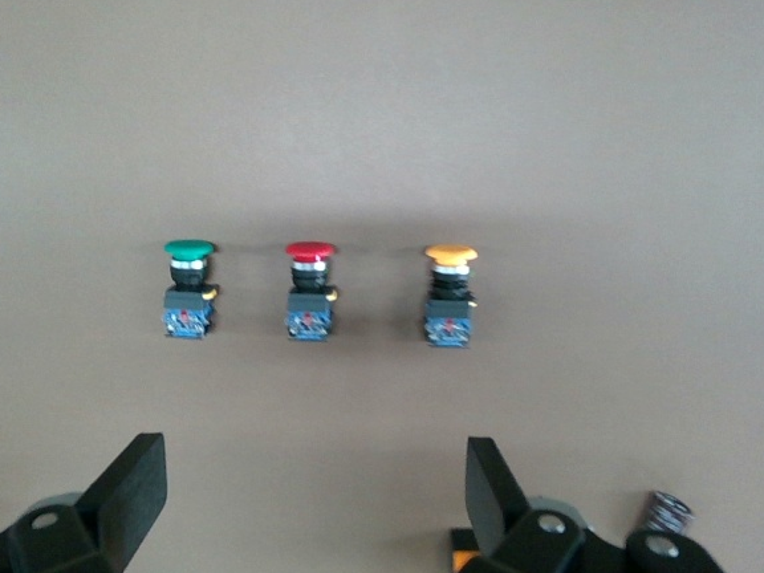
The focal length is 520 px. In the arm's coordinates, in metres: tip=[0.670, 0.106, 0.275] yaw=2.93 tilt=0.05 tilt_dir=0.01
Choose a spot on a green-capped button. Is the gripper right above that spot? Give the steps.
Green-capped button: pixel (182, 248)
Spot straight below the gripper: (355, 291)
Offset right in the image: about -0.138 m
Offset up in the image: about 0.041 m
Image right, in the arm's axes = (cos(yaw), sin(yaw)) = (cos(2.93), sin(2.93)) = (-0.978, 0.210)
Image up, in the arm's axes = (-sin(yaw), cos(yaw)) = (-0.210, -0.978)
Move = offset right * image right + offset up * image up = -0.138 * (-0.978, 0.210) + 0.041 * (-0.210, -0.978) = (0.126, -0.069) m
Goal = tip + move = (0.670, 0.106) + (0.126, -0.069) = (0.796, 0.037) m
Distance to move = sqrt(0.126^2 + (-0.069)^2) = 0.144 m
Lined up (within 0.02 m)? 0.144 >= 0.02, so no
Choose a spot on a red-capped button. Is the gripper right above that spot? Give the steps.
Red-capped button: pixel (305, 251)
Spot straight below the gripper: (355, 291)
Offset right in the image: about -0.038 m
Offset up in the image: about 0.039 m
Image right, in the arm's axes = (cos(yaw), sin(yaw)) = (cos(2.93), sin(2.93)) = (-0.978, 0.210)
Image up, in the arm's axes = (-sin(yaw), cos(yaw)) = (-0.210, -0.978)
Move = offset right * image right + offset up * image up = -0.038 * (-0.978, 0.210) + 0.039 * (-0.210, -0.978) = (0.029, -0.046) m
Goal = tip + move = (0.670, 0.106) + (0.029, -0.046) = (0.699, 0.060) m
Distance to move = sqrt(0.029^2 + (-0.046)^2) = 0.054 m
Lined up (within 0.02 m)? 0.054 >= 0.02, so no
